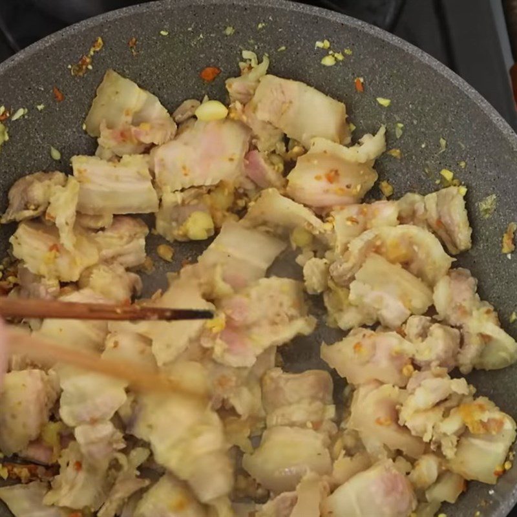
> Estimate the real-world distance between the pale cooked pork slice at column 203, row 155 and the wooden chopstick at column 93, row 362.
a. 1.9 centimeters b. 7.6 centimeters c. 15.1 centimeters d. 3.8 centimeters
c.
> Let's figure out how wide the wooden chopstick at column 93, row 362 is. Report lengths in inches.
0.3 inches
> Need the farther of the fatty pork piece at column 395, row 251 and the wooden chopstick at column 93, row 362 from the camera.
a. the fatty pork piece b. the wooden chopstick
a.
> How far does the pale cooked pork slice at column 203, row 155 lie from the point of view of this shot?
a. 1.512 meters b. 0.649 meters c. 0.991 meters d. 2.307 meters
b.
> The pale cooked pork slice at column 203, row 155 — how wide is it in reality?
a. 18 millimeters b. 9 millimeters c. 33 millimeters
c.
